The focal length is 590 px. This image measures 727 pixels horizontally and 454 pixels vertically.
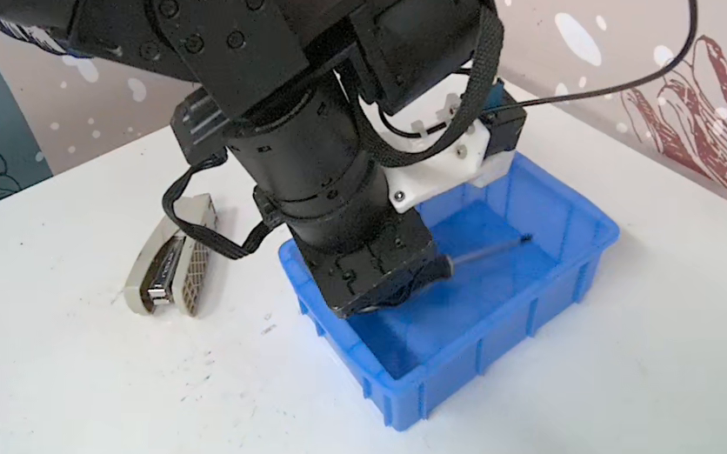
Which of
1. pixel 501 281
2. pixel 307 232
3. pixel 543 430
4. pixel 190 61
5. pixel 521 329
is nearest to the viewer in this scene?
pixel 190 61

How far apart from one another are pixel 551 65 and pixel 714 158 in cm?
18.7

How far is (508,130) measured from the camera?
0.335 metres

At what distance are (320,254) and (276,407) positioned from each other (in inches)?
4.78

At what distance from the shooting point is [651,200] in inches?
19.41

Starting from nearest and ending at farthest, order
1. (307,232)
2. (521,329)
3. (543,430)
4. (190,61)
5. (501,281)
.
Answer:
(190,61) < (307,232) < (543,430) < (521,329) < (501,281)

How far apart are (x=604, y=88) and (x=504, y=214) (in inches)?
8.28

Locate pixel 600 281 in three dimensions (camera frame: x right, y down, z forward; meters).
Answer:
(0.178, 0.038, 0.437)

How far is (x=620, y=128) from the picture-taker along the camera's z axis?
1.947ft

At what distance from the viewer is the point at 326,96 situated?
0.243 m

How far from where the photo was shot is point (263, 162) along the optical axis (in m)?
0.244

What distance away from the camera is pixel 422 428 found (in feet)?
1.205

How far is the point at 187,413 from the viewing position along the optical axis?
0.385 meters

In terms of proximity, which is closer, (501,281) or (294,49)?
(294,49)

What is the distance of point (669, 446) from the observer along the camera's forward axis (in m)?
0.349

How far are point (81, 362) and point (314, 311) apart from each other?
183 mm

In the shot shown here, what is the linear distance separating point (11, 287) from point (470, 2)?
41.9cm

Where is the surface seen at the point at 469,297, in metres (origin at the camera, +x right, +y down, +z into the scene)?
(0.078, 0.048, 0.429)

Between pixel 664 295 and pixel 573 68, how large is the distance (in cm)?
27.4

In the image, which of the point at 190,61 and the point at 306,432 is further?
the point at 306,432

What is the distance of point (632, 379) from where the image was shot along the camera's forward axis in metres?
0.380

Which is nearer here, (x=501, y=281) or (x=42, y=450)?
(x=42, y=450)

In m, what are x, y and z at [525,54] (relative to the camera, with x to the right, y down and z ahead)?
(0.184, -0.183, 0.655)
